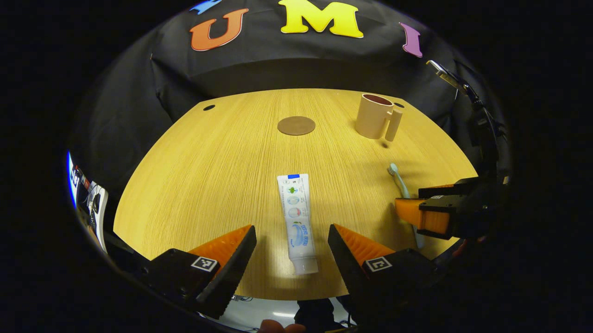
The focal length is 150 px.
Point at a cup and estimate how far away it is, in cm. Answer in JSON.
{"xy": [377, 112], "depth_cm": 24.2}
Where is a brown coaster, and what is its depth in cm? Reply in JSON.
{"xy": [297, 125], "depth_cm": 33.1}
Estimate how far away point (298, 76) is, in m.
0.489
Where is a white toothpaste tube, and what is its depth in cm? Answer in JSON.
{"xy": [293, 183], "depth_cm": 21.0}
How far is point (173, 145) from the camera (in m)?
0.309
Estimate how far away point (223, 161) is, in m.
0.262
